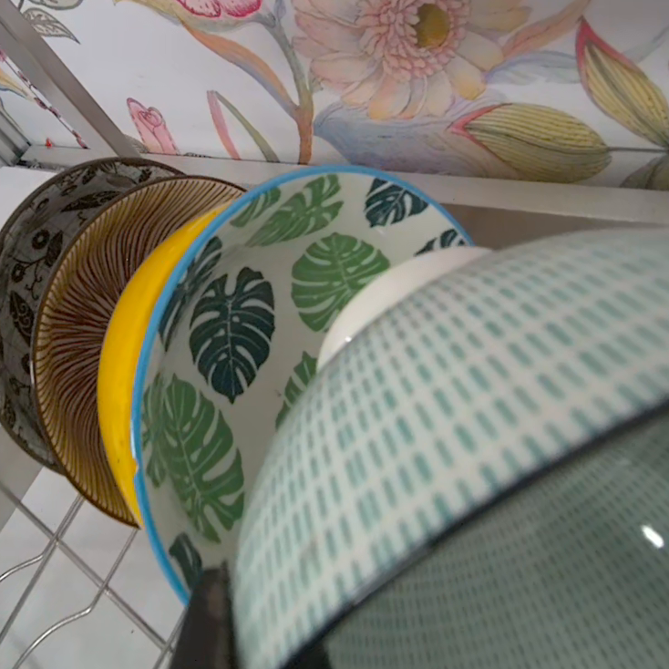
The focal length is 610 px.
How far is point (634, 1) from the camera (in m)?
0.22
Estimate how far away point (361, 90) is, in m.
0.33
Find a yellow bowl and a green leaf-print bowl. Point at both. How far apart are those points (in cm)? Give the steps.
Yellow bowl: at (120, 353), depth ≈ 15.9 cm
Green leaf-print bowl: at (260, 288), depth ≈ 19.4 cm
Difference across the image ≈ 4.0 cm
Depth difference = 19.4 − 15.9 = 3.5 cm
Distance = √(difference across the image² + depth difference²) = √(4.0² + 3.5²) = 5.3 cm
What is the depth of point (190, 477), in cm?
16.8
